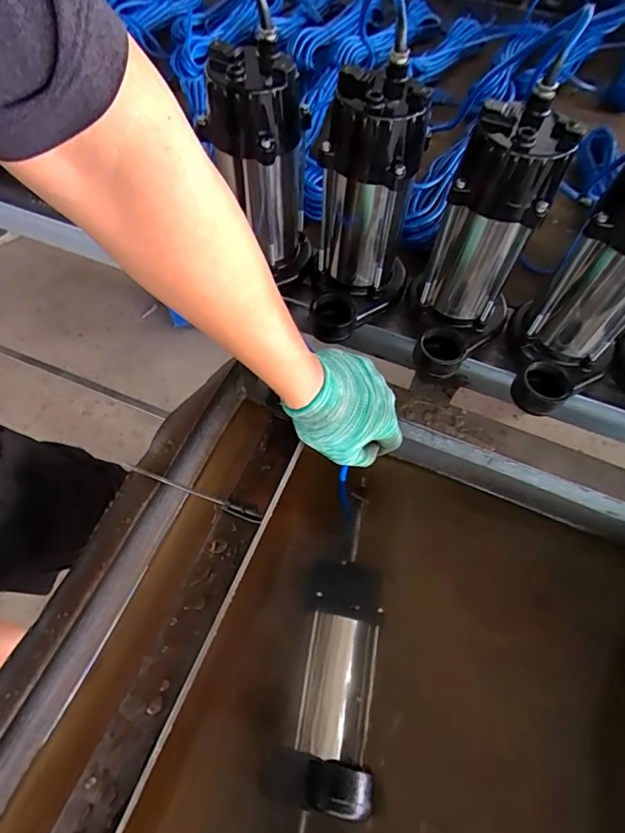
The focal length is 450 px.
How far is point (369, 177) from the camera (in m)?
0.44
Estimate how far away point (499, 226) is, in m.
0.42
